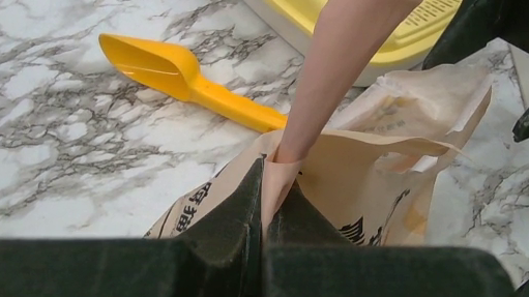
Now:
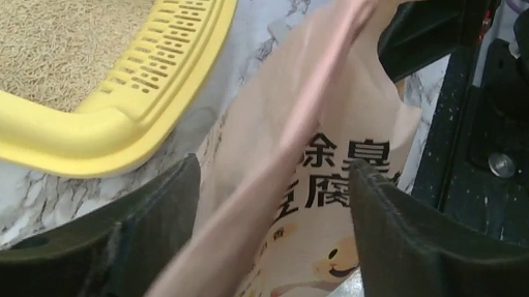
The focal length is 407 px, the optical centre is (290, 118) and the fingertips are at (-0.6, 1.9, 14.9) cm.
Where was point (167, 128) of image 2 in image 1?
[415, 52]
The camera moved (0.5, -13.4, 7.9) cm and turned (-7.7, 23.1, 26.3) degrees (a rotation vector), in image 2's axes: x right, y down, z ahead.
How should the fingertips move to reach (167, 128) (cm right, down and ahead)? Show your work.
Match in image 1: (415, 52)
Lens distortion: small
With the camera's turn undone = (415, 52) rotated by (7.7, -23.1, -26.3) degrees = (199, -14)
Shift in y = -14 - 128 = -142 px
Pixels from centre = -14 - 118 = -132 px
Depth = (focal length * move down - pixels from centre * move ahead) / shift = (407 * (-13.4) - (-132) * 7.9) / (-142) = (-5453.8 - (-1042.8)) / (-142) = -4411 / (-142) = 31.1 cm
Right of the camera = (x - centre x) * depth / focal length = (167 - 290) * 31.1 / 407 = -9.4 cm
Down from the camera = (y - centre y) * depth / focal length = (128 - 118) * 31.1 / 407 = 0.8 cm
Offset = (right, down, depth) - fingertips = (-9.4, 0.8, 31.1) - (-0.6, 1.9, 14.9) = (-8.8, -1.1, 16.2) cm
Is that point where the fingertips would close? no
